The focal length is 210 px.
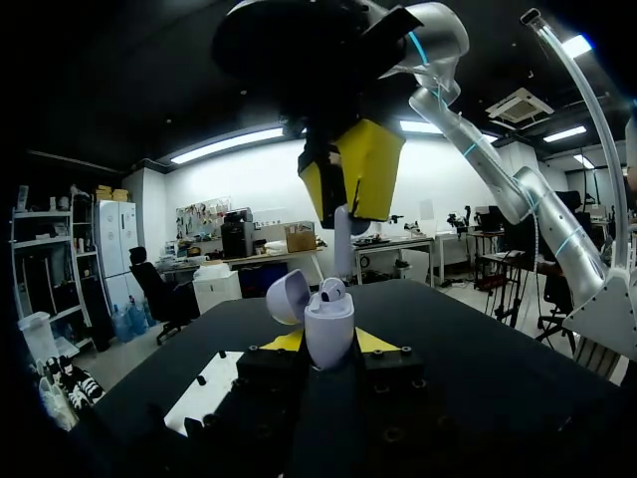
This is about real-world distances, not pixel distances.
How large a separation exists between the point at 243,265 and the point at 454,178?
12.202ft

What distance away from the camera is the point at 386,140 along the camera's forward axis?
7.4cm

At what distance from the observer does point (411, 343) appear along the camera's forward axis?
0.308 meters

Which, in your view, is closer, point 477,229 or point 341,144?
point 341,144

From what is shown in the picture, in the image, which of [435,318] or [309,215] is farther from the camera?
[309,215]

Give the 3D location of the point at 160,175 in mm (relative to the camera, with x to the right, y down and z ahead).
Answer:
(-3275, -1428, 2802)

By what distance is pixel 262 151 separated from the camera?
118.72 inches

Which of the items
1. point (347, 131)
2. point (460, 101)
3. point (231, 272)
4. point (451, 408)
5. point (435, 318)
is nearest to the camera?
point (347, 131)

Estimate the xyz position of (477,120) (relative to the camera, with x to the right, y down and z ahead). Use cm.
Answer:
(262.8, -236.6, 260.0)

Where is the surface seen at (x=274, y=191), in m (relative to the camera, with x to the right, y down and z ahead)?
(-0.895, -0.900, 3.031)

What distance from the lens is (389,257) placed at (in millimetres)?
3160

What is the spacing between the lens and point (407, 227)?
2.490 m

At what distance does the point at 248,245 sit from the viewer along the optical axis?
8.630 ft

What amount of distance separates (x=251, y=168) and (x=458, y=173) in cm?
357.8

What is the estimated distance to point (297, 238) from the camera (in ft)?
8.063

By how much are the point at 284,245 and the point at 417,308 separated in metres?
2.233

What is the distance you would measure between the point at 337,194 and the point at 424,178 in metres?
3.574

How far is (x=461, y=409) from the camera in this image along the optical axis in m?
0.143

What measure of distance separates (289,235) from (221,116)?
2245mm

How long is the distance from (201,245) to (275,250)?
1480 millimetres

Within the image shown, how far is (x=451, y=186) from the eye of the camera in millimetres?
3131

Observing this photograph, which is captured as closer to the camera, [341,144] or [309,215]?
[341,144]

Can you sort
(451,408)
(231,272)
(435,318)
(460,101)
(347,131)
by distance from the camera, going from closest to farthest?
(347,131) < (451,408) < (435,318) < (231,272) < (460,101)
